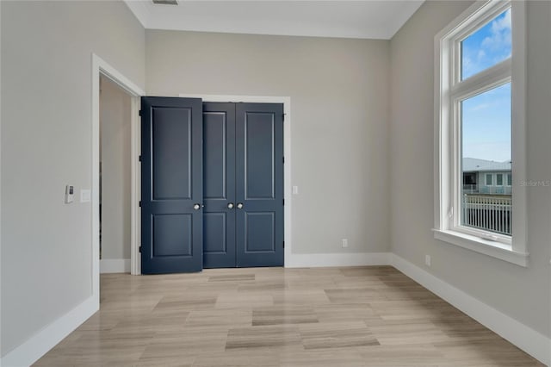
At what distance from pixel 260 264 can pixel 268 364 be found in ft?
6.68

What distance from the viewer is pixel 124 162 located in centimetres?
368

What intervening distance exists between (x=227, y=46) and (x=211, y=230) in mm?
2640

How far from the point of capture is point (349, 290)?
9.90ft

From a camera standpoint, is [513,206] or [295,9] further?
[295,9]

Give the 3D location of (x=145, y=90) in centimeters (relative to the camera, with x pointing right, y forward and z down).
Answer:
(-182, 368, -129)

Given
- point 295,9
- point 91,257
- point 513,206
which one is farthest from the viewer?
point 295,9

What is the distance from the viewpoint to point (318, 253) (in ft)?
12.8

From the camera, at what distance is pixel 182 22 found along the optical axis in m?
3.65

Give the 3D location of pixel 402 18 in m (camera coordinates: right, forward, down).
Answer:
(1.71, 3.56, -2.23)

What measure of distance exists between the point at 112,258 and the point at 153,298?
1262 mm

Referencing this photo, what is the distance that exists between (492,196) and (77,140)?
371 cm

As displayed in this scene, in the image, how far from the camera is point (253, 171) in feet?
12.6

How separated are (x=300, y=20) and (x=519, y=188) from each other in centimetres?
326

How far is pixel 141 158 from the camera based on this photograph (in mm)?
3557

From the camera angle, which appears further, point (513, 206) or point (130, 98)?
point (130, 98)

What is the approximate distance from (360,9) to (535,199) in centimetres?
298

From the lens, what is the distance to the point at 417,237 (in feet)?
10.8

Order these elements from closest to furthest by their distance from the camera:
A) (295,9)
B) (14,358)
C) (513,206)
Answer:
1. (14,358)
2. (513,206)
3. (295,9)

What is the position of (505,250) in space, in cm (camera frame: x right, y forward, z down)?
(179, 205, 52)

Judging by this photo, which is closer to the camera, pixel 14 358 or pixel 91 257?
pixel 14 358

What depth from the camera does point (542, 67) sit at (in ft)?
5.97

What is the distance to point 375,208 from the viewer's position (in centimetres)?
398
